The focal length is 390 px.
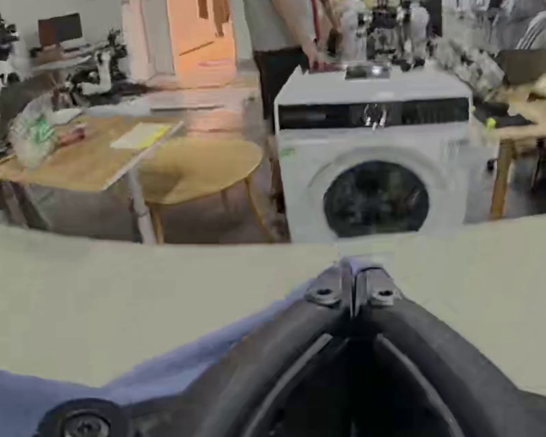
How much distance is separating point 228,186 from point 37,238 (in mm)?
775

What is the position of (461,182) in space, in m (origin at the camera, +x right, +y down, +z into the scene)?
(0.581, -0.093, 1.106)

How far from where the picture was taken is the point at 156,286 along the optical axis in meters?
0.882

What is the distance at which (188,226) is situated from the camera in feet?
6.938

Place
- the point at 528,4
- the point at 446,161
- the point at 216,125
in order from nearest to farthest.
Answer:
the point at 446,161
the point at 528,4
the point at 216,125

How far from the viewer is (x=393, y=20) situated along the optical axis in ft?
6.344

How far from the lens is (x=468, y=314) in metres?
0.665

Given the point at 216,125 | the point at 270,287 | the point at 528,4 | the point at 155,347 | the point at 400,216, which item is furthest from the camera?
the point at 216,125

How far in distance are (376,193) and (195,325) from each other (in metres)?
0.715

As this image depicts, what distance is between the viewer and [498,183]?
1.114 m

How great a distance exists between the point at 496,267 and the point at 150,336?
28.43 inches

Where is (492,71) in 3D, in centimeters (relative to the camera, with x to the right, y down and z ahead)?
(75.1, -47.6, 110.4)

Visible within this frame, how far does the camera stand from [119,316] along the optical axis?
796 millimetres

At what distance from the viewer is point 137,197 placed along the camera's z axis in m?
1.316

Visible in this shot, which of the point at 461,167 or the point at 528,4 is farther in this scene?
the point at 528,4

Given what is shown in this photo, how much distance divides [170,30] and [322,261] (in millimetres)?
5814

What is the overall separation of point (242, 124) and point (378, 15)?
1802 millimetres

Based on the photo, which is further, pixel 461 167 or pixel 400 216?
pixel 400 216

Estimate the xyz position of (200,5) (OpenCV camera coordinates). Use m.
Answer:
(-1.365, -3.481, 5.829)

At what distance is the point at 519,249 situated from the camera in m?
0.781

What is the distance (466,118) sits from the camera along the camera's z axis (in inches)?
39.11

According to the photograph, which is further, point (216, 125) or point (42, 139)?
point (216, 125)

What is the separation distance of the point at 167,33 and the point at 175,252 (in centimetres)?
567.0
